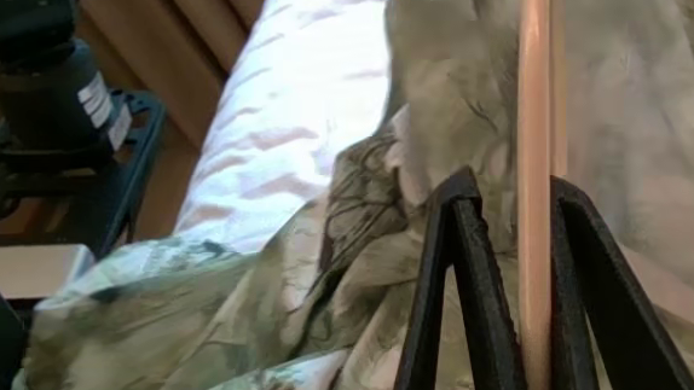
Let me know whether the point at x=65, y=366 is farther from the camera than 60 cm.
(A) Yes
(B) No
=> (B) No
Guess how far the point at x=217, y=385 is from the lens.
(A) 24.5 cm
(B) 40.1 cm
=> (B) 40.1 cm
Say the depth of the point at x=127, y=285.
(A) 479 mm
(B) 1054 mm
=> (A) 479 mm
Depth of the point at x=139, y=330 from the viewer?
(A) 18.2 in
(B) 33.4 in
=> (A) 18.2 in
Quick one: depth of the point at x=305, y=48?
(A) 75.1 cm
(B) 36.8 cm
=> (A) 75.1 cm
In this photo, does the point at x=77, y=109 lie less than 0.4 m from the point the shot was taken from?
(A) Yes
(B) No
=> (B) No
